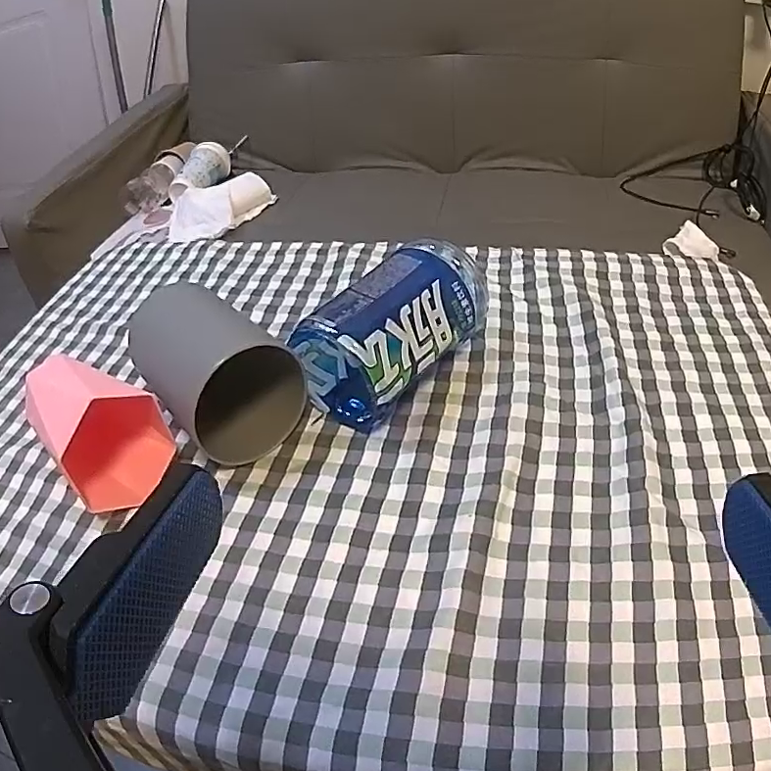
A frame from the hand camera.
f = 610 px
If this photo were rotated 90 degrees clockwise, would the grey round cup @ [216, 362] be above or below the blue labelled bottle @ [379, 335]?
above
Would a person facing the camera see the blue labelled bottle @ [379, 335] to the right of the grey round cup @ [216, 362]?
no
